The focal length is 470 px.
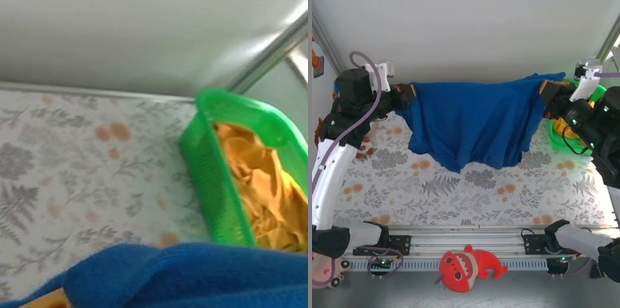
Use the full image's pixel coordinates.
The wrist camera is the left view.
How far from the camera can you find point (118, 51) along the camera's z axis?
76.7 cm

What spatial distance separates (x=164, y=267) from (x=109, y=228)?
0.577m

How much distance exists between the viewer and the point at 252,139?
0.872 m

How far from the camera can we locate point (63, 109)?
0.727 m

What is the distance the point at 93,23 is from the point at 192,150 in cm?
27.6

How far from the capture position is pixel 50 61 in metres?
0.716

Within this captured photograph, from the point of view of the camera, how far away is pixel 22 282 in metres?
0.525

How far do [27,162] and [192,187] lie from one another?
303mm

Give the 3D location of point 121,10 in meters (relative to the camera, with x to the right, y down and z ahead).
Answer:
(-0.048, -0.213, 0.686)

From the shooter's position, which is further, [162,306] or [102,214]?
[102,214]

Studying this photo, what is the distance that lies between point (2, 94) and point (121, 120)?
0.713 feet

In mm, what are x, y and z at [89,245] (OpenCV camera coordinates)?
(-85, 120, 613)

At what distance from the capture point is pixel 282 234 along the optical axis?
0.828m

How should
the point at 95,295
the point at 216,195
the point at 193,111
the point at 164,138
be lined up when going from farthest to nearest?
the point at 193,111, the point at 164,138, the point at 216,195, the point at 95,295

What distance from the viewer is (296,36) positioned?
89.5cm

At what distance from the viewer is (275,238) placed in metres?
0.820

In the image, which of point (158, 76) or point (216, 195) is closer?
point (216, 195)
